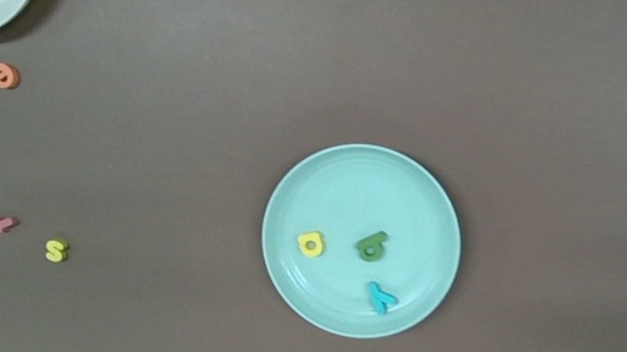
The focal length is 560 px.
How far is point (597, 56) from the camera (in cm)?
51.8
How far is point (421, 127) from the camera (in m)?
0.550
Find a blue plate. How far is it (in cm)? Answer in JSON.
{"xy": [363, 284], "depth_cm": 58.4}
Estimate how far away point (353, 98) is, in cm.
55.2
